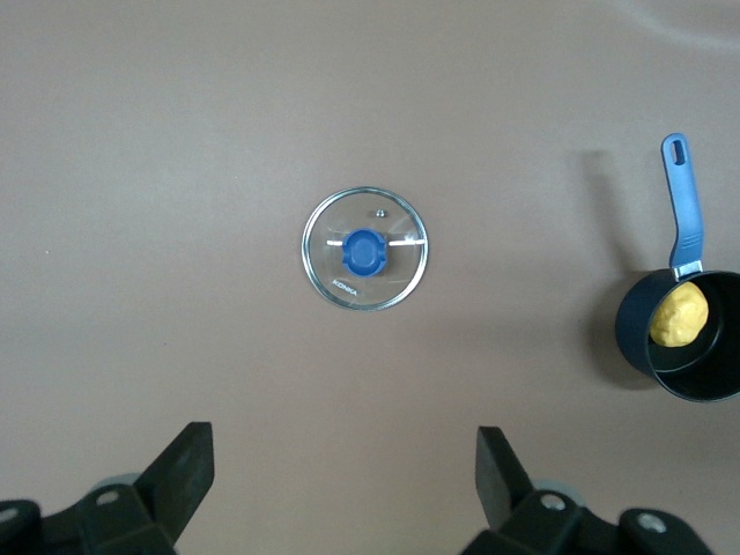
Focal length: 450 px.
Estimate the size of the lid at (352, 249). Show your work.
True size ~ 17.3 cm
Edge pixels: (302, 249), (427, 249)
Size in pixels = 427 - 302 = 125 px
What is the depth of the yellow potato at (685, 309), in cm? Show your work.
True size ~ 8.6 cm
Edge pixels: (662, 345), (699, 289)
Size in pixels = sqrt((699 - 662)**2 + (345 - 289)**2) = 67 px
Depth = focal length * true size / size in pixels = 450 * 8.6 / 67 = 57.8 cm
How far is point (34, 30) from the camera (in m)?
0.584
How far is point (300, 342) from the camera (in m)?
0.640
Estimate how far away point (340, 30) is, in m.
0.588
